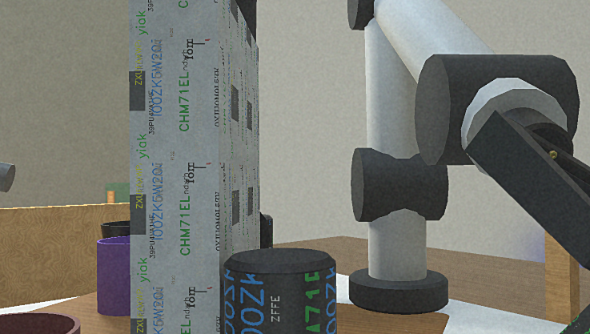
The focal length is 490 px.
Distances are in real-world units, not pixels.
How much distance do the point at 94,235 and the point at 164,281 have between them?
2.565ft

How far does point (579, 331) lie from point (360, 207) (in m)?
0.416

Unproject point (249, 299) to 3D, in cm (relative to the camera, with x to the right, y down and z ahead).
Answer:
(-2.4, 7.1, 26.1)

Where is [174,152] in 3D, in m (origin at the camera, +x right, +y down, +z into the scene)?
(-0.072, -0.009, 0.292)

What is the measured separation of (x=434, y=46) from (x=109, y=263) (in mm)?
448

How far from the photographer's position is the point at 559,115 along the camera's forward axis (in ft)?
1.192

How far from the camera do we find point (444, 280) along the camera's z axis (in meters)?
0.615

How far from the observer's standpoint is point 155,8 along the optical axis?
29.4 centimetres

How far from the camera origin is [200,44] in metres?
0.292

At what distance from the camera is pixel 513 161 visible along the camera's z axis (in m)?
0.240

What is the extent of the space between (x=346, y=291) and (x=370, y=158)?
213mm

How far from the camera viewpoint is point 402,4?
559 millimetres

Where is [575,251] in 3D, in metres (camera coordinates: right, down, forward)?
(0.105, 0.032, 0.182)

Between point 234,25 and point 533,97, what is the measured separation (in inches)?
8.86

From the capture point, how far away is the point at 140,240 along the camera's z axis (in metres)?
0.292

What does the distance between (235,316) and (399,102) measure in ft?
1.376

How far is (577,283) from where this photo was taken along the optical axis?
1816 millimetres

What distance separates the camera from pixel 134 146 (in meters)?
0.293
